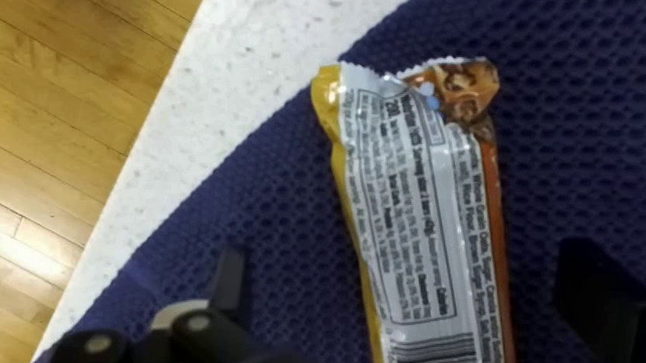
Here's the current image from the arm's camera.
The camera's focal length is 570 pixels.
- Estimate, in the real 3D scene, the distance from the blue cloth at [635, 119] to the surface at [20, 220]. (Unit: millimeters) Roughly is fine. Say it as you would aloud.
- one thousand two hundred twenty millimetres
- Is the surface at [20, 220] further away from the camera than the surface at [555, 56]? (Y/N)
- Y
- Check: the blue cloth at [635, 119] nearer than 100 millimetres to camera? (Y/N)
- N
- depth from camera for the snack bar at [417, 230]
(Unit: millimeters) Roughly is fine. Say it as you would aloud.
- one hundred fifty millimetres
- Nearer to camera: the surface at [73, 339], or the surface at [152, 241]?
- the surface at [73, 339]
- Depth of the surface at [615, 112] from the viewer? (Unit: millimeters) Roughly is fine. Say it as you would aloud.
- one hundred sixty-five millimetres
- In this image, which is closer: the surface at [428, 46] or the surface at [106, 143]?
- the surface at [428, 46]
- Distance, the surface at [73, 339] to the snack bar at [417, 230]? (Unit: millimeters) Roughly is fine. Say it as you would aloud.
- eighty-six millimetres
